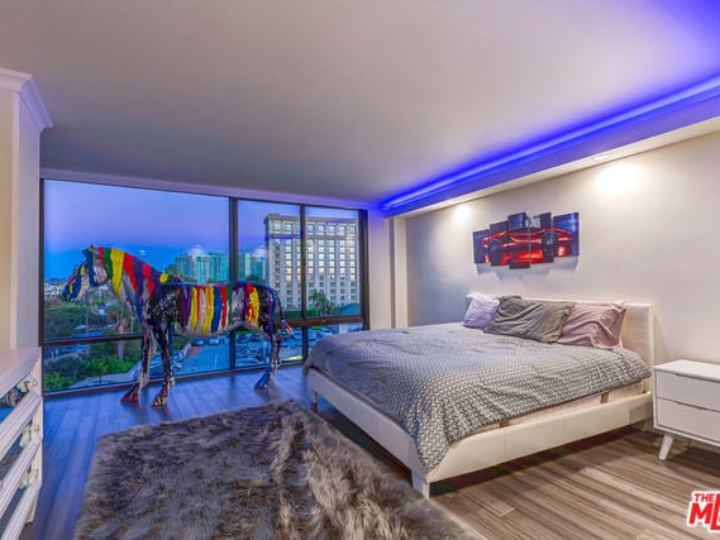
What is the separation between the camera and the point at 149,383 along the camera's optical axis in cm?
412

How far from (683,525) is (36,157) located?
4519 mm

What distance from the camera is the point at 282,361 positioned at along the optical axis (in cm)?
496

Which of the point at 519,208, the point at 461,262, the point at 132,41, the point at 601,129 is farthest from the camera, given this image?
the point at 461,262

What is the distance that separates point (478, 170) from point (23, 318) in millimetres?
4240

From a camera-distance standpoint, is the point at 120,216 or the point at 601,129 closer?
the point at 601,129

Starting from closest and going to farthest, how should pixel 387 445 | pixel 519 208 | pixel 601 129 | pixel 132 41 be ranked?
1. pixel 132 41
2. pixel 387 445
3. pixel 601 129
4. pixel 519 208

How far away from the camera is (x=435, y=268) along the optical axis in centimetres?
511

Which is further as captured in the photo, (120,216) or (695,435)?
(120,216)

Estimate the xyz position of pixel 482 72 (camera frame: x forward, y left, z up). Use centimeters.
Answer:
(214, -74, 120)

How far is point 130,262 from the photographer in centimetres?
357

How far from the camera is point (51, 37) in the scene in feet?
5.68

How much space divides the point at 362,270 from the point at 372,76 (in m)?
3.73

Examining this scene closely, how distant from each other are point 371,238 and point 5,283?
4.34 m

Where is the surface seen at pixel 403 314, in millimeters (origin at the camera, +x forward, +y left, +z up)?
(5717, -692, -720)

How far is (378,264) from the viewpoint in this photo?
5.71 metres

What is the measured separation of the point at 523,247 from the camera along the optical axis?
3845 mm

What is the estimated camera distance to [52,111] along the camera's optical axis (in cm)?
245

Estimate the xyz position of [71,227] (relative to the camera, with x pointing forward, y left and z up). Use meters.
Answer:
(3.86, 3.26, 0.49)

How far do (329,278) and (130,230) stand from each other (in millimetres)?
2671

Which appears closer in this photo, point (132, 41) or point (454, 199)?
point (132, 41)

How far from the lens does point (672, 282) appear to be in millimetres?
2757

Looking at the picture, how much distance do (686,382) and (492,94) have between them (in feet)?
7.37
